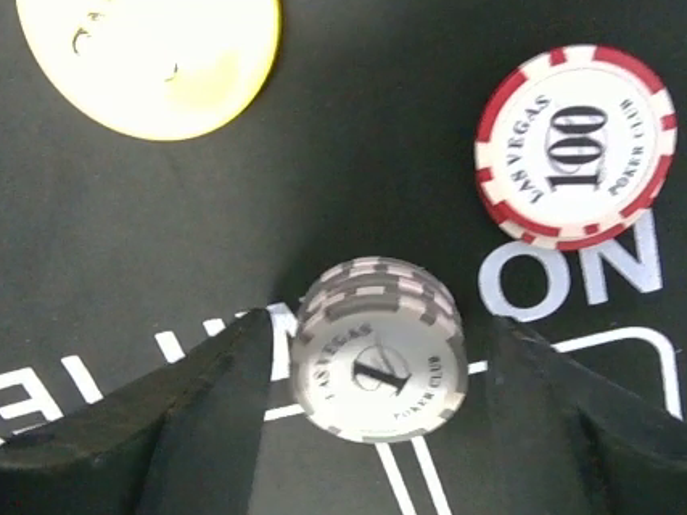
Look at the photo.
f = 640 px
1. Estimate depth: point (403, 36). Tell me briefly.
Close to 12.6 centimetres.
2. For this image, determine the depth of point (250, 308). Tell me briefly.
Around 15.7 centimetres.
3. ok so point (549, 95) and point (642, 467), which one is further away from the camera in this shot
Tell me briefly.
Looks like point (549, 95).
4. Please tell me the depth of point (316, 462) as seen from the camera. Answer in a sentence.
That's 17.8 centimetres.
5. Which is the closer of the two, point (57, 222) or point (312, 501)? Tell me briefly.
Looks like point (57, 222).
